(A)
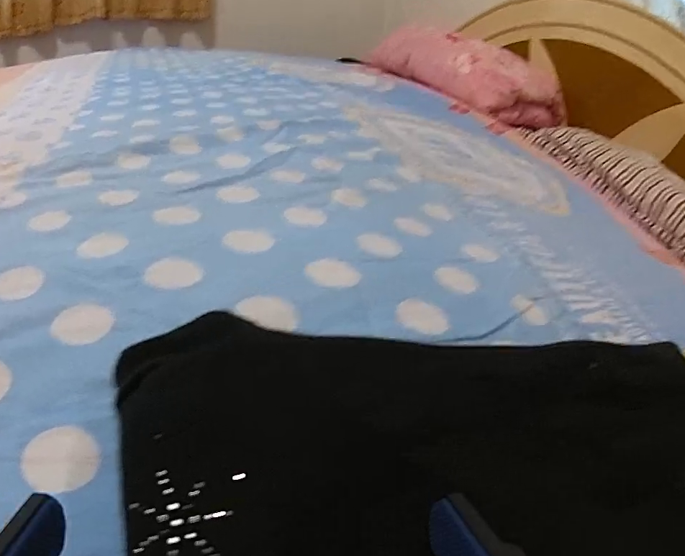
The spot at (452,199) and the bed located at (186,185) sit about 25.1 centimetres from each other.
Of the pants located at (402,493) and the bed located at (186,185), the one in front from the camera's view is the pants.
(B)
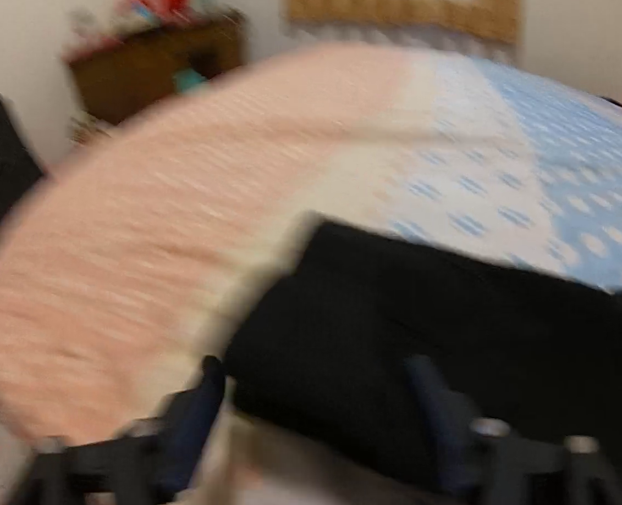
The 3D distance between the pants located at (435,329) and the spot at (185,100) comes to 55.4 centimetres.
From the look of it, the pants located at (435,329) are 15.4 centimetres from the camera.
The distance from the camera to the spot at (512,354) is 14.4 centimetres.
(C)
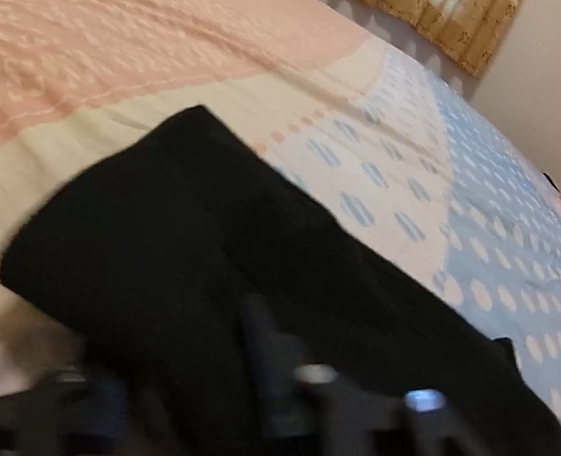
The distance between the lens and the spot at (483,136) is 86.7 centimetres.
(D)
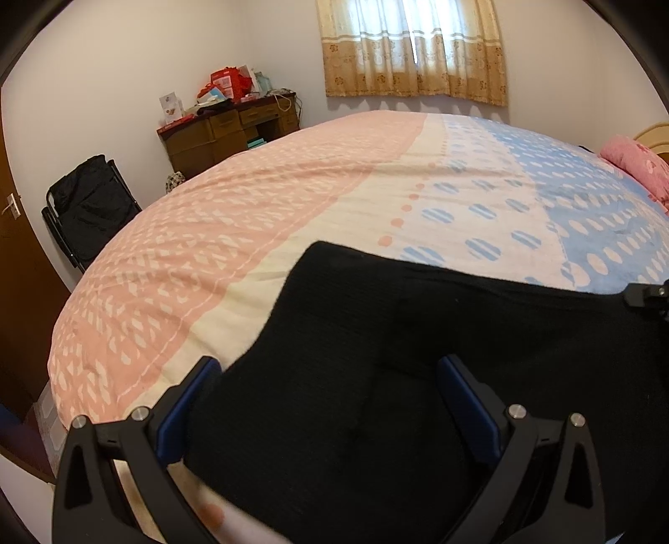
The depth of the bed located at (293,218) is 21.1 centimetres.
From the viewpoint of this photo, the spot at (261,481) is 6.7 centimetres away.
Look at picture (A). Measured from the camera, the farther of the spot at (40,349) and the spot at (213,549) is the spot at (40,349).
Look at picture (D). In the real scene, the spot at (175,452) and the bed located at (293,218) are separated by 18.9 centimetres, point to point.
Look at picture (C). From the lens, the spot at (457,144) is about 58.1 centimetres away.
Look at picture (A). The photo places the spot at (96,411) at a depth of 14.6 centimetres.
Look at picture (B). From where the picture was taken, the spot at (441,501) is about 9.8 centimetres away.
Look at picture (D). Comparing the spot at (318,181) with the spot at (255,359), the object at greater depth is the spot at (318,181).
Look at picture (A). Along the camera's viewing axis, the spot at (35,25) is 143.3 centimetres out.
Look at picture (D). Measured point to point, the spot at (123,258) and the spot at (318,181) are 23.4 centimetres apart.
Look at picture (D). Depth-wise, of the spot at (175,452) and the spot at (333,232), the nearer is the spot at (175,452).
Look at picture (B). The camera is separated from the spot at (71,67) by 134.2 centimetres.
